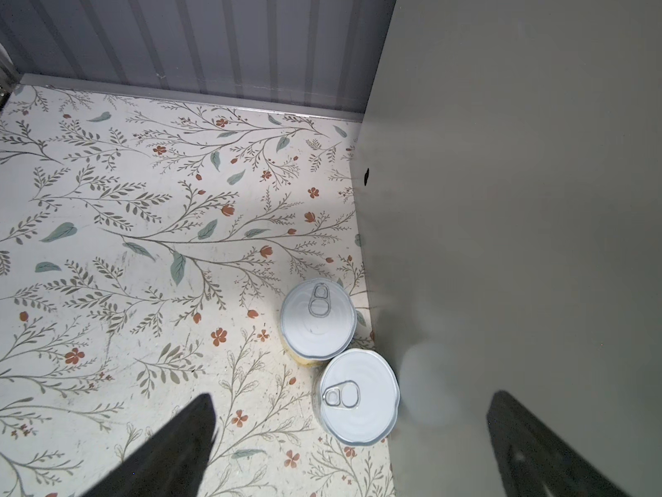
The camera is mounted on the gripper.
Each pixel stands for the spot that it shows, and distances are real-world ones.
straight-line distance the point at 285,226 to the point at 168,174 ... 16.7 cm.
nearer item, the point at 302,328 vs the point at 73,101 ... The point at 302,328.
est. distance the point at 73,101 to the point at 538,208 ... 55.7 cm.
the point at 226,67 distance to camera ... 45.2 cm.
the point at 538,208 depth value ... 11.3 cm.
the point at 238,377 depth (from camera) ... 29.8 cm.
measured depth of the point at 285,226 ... 38.0 cm.
